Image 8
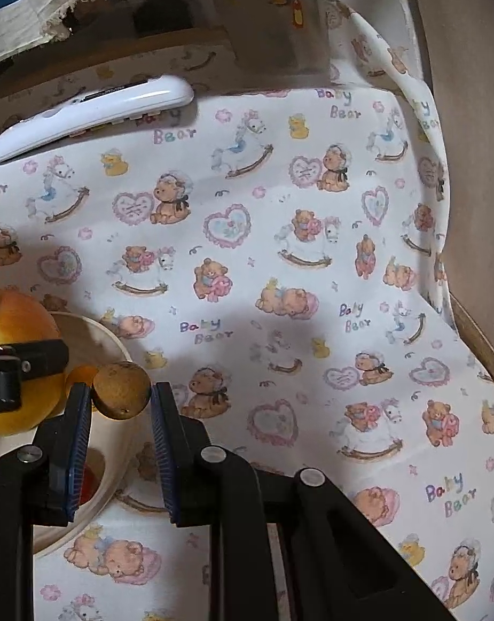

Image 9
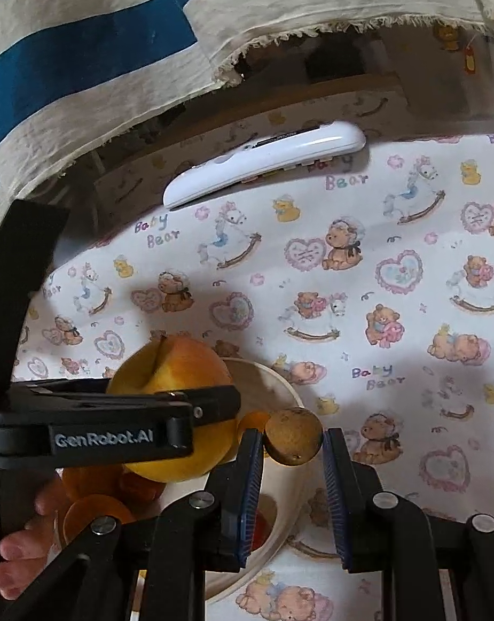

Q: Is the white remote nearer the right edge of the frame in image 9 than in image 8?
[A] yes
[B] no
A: A
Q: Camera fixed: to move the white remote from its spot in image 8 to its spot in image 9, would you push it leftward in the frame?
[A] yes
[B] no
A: B
